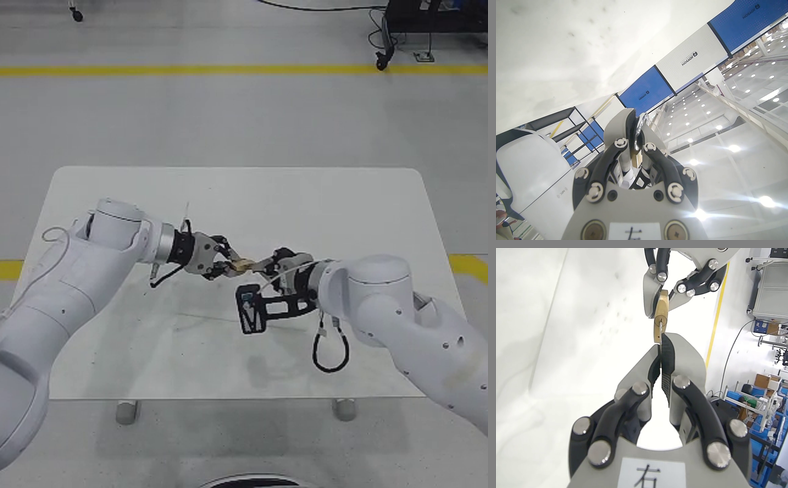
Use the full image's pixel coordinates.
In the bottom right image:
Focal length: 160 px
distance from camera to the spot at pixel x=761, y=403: 287.5 centimetres
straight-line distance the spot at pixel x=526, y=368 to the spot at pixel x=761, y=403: 362.3 centimetres
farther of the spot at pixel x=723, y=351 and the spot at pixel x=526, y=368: the spot at pixel x=723, y=351
